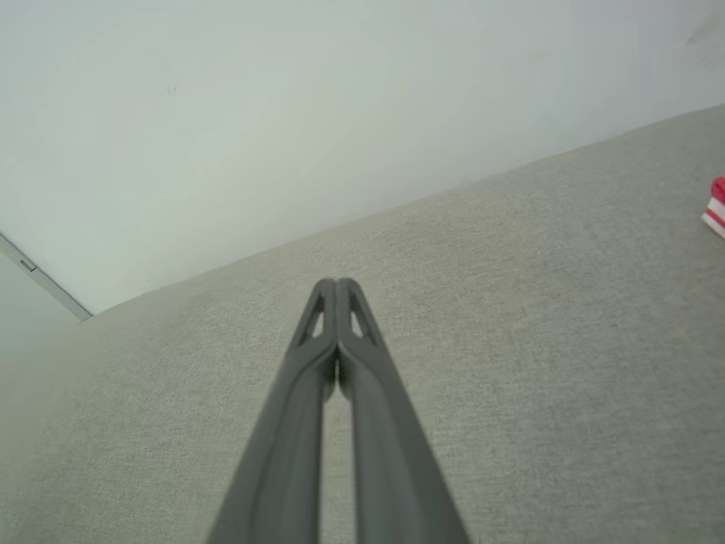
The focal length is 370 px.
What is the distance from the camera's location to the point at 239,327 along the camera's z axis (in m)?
0.39

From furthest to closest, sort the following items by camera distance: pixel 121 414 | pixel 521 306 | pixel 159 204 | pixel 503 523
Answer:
pixel 159 204 → pixel 121 414 → pixel 521 306 → pixel 503 523

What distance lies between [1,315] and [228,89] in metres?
0.80

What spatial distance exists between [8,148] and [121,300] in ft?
1.43

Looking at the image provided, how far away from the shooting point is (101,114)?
0.63m

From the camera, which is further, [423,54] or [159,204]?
[159,204]

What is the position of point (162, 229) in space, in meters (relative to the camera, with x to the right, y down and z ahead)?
(-0.443, -0.095, 0.784)

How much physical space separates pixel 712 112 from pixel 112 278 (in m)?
1.15

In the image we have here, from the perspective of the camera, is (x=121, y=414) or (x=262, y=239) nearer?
(x=121, y=414)

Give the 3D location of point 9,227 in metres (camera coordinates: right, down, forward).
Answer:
(-0.881, -0.110, 0.831)

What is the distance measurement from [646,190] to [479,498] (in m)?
0.28

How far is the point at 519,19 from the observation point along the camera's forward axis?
1.650 feet

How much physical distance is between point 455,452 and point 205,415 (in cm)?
21.0

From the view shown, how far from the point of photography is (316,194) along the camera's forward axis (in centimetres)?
69.2

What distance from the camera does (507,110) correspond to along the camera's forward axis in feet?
1.89

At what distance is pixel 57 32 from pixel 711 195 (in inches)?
34.29

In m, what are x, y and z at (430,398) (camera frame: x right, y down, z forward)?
(0.043, 0.081, 0.242)

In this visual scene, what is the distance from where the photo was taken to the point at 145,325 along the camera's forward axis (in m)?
0.50

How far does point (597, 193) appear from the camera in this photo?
337 millimetres

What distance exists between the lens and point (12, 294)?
0.83 m

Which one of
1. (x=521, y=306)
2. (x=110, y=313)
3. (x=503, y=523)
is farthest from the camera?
(x=110, y=313)

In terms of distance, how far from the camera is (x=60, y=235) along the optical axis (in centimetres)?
82.7

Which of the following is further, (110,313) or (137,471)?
(110,313)
